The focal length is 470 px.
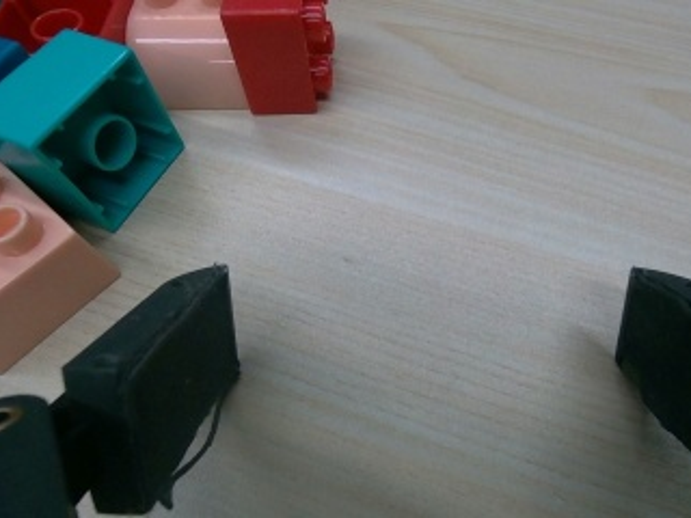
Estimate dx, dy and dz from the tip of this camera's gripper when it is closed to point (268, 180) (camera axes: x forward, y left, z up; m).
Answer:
(0.017, 0.039, 0.028)

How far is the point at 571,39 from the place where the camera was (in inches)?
5.79

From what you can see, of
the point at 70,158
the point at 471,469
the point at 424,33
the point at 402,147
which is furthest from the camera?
the point at 424,33

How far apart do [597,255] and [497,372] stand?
40mm

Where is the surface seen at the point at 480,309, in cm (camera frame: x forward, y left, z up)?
(10.6, -3.1, -1.2)

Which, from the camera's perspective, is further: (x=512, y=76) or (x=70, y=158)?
(x=512, y=76)

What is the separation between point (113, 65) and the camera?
4.14 inches

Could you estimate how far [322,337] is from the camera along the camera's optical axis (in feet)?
0.347

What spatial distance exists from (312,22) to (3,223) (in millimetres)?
81

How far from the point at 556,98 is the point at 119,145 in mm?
121

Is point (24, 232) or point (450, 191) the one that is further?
point (450, 191)

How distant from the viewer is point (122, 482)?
63 mm

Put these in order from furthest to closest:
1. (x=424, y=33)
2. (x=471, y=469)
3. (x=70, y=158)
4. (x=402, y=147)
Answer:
(x=424, y=33) → (x=402, y=147) → (x=70, y=158) → (x=471, y=469)

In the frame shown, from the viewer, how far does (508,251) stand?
4.42 inches

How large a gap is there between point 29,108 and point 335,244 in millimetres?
69

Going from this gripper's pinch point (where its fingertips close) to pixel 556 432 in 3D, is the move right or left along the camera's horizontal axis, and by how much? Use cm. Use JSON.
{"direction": "right", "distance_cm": 2.4}

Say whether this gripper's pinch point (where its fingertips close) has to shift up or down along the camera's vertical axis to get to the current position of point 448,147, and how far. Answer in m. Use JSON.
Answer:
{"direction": "up", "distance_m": 0.037}

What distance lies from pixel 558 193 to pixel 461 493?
0.254ft

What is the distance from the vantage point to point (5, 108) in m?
0.100

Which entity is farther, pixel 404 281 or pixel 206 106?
pixel 206 106

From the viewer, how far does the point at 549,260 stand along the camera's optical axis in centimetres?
11.0

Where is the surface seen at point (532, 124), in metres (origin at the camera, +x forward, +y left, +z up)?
(0.131, -0.054, 0.039)

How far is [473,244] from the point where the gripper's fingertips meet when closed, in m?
0.017

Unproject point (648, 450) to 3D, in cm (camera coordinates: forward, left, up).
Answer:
(8.8, -6.1, -3.8)

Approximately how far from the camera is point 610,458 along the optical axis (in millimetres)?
88

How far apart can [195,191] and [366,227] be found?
4.7 cm

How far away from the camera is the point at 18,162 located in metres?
0.105
